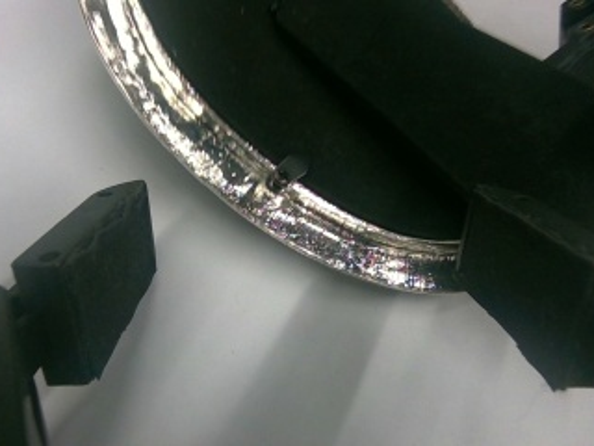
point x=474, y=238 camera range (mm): 96
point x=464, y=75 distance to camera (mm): 127
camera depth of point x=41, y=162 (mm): 105
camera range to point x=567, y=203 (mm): 120
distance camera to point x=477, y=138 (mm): 124
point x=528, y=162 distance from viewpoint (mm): 122
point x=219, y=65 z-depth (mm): 112
